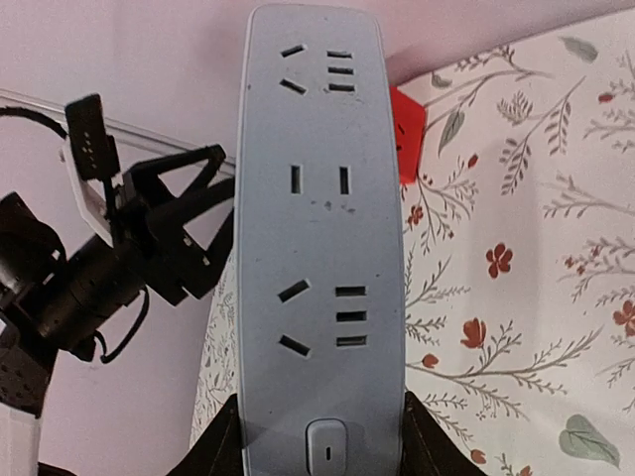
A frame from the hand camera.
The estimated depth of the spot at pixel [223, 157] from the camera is 26.9cm.
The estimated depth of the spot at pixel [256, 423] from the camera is 7.3cm.
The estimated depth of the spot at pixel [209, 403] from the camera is 48.2cm.
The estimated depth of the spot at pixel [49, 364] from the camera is 19.1cm.
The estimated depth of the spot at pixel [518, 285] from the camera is 14.2cm.
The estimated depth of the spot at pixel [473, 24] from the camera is 17.0cm.
